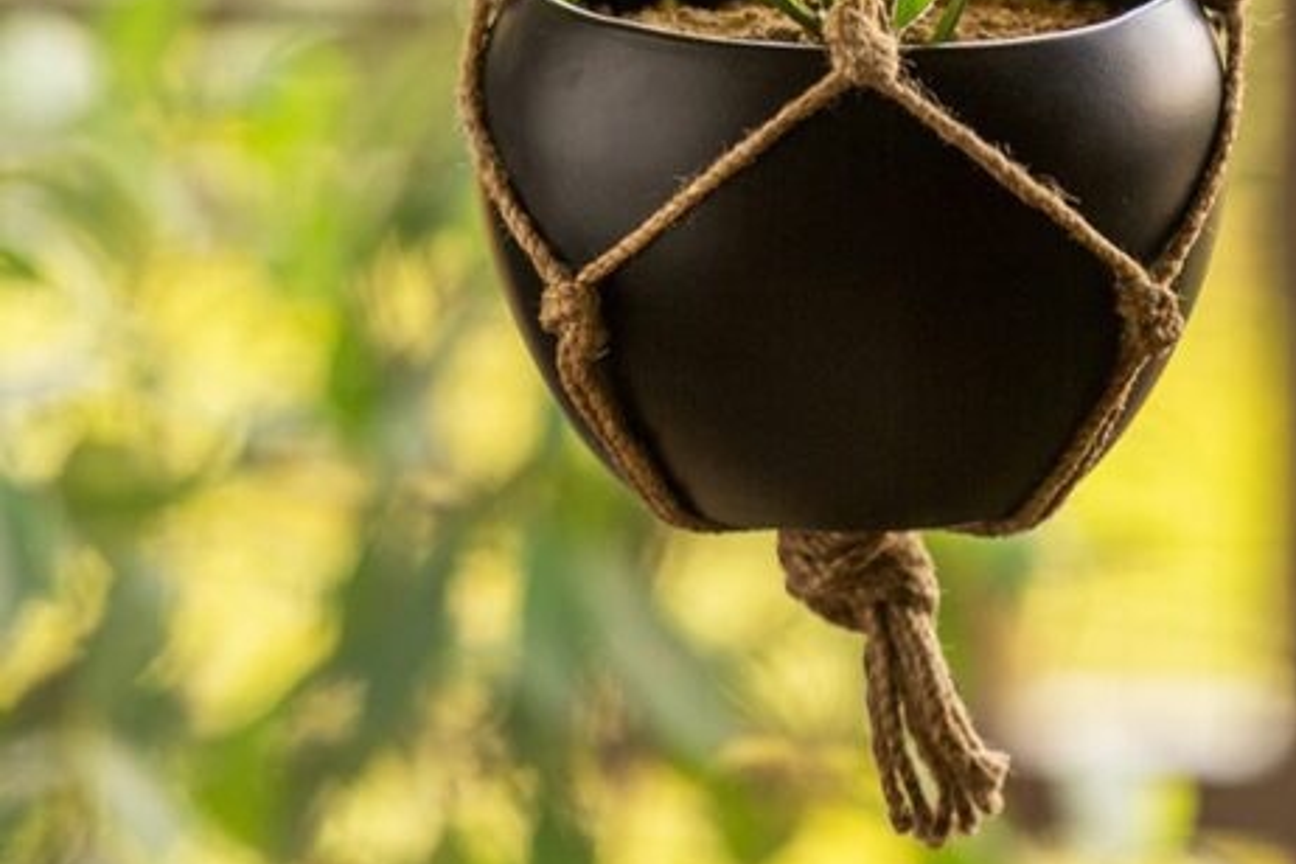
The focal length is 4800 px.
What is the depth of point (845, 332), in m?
0.96
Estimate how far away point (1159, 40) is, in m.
0.99
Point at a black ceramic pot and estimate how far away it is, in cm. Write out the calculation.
Location: (856, 231)
Edges: (503, 276), (1193, 186)
Apparent span = sqrt((1193 - 503)**2 + (276 - 186)**2) = 696 px
Real span ~ 14.1 cm
Distance from the camera = focal length * real span / apparent span = 4800 * 14.1 / 696 = 97.2 cm
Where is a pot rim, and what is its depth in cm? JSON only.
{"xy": [820, 49], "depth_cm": 95.8}
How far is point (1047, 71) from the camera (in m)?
0.97
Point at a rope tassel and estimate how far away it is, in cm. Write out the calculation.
Location: (901, 677)
Edges: (840, 534), (966, 831)
Apparent span = sqrt((966 - 840)**2 + (831 - 534)**2) = 323 px
Real span ~ 6.9 cm
Distance from the camera = focal length * real span / apparent span = 4800 * 6.9 / 323 = 102.5 cm
